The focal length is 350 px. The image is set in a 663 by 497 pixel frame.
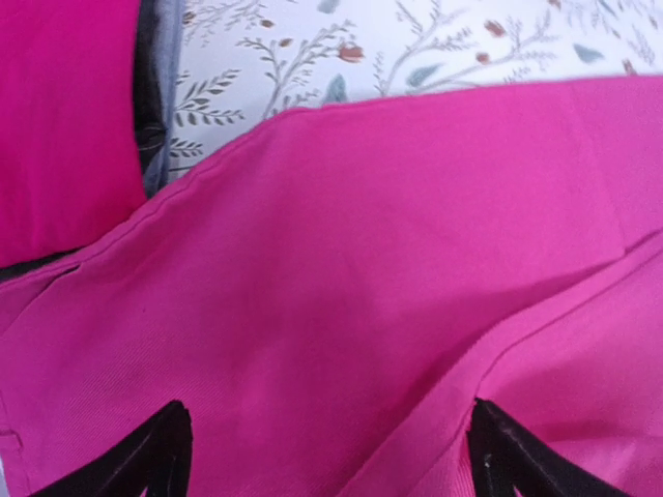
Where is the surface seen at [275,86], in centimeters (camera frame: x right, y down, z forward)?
(-3.2, -9.4, 19.4)

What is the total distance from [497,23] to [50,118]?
281mm

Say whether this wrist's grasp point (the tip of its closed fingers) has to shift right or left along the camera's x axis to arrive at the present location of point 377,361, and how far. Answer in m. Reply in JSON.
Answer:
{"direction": "right", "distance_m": 0.023}

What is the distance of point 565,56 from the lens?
0.189m

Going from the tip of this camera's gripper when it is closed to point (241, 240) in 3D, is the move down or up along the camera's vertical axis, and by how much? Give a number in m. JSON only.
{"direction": "up", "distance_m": 0.053}

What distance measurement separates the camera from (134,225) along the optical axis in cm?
14.8

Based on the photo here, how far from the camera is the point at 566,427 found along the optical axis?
0.444 feet

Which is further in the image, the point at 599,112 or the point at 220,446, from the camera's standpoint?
the point at 599,112

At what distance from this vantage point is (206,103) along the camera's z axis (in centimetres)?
19.6

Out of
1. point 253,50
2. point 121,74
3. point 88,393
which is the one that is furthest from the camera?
point 253,50

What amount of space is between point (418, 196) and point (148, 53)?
0.588 feet

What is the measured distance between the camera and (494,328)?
0.155 metres

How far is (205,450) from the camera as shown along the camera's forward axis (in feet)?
0.469

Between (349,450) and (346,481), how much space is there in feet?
0.051

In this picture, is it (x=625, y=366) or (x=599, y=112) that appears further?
(x=599, y=112)

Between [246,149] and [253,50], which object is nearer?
[246,149]

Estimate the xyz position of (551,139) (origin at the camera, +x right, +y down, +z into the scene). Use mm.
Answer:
(135, -63, 178)

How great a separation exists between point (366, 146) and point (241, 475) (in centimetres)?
17.7

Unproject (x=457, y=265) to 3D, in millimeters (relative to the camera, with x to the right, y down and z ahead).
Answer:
(65, 11, 170)

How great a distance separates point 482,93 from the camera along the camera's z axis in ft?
0.607

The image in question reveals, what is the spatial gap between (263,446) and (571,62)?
308mm

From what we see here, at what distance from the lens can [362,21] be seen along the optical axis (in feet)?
0.651

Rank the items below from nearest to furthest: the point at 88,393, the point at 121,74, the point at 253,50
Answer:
1. the point at 121,74
2. the point at 88,393
3. the point at 253,50

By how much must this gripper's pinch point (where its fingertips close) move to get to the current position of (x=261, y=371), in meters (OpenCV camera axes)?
(-0.032, 0.009, 0.066)

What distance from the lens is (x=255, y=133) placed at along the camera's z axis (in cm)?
16.4

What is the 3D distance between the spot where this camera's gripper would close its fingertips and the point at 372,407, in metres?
0.066

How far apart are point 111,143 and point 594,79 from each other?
0.304 m
